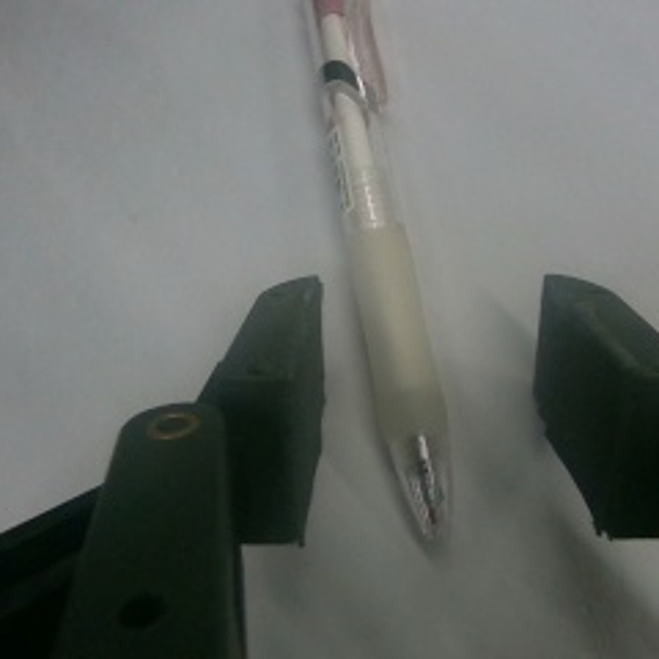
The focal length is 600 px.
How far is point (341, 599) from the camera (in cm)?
9.4
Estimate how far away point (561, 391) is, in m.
0.09
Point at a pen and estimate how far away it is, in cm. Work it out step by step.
Position in the image: (405, 374)
Opposite edges: (353, 273), (412, 262)
Size in pixels = √((412 - 353)² + (273 - 262)²) = 60 px
Actual size ≈ 1.1 cm
Distance from the camera = focal length · actual size / size in pixels = 600 · 1.1 / 60 = 11.0 cm
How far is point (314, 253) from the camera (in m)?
0.12
